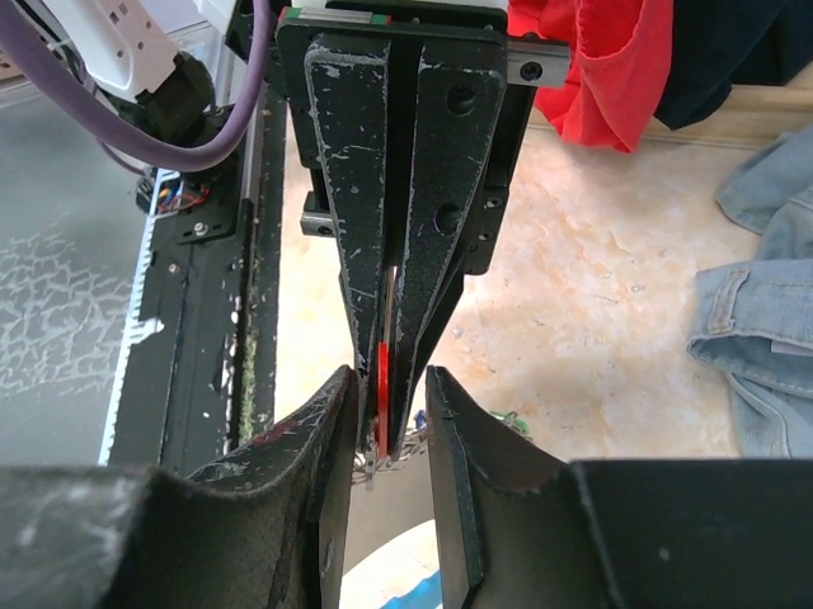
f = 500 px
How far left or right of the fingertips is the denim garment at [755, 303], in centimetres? right 21.4 cm
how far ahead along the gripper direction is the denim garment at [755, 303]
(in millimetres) 112 mm
